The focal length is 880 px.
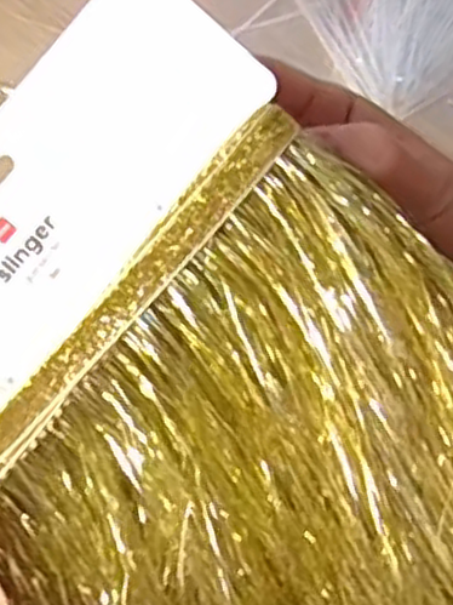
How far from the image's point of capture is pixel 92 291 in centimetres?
25.6

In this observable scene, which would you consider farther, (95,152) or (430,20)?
(430,20)

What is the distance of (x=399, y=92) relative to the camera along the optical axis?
0.476 metres

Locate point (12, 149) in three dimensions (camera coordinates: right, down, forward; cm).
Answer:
(-6.0, -4.3, 24.8)

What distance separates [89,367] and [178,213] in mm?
47

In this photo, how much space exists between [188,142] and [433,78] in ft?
0.927

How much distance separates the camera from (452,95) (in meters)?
0.477

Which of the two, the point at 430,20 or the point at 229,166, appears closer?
the point at 229,166

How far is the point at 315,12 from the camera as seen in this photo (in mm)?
508

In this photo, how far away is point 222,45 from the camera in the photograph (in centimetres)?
23.5

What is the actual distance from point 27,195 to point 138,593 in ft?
0.377

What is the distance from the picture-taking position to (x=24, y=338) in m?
0.259

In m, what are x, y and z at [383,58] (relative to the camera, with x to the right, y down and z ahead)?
(0.089, -0.138, 0.485)

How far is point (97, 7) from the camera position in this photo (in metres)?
0.237

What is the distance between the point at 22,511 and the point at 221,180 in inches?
4.18

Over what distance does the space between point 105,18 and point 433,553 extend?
0.170m

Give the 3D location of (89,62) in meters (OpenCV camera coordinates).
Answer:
(-0.038, -0.066, 0.241)

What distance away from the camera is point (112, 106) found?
0.243 meters

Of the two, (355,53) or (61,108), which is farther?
(355,53)

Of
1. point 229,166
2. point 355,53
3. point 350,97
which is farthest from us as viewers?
point 355,53

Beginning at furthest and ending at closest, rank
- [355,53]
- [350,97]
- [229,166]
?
[355,53], [350,97], [229,166]

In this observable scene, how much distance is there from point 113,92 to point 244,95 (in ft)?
0.120

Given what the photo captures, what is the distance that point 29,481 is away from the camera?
24.6 centimetres
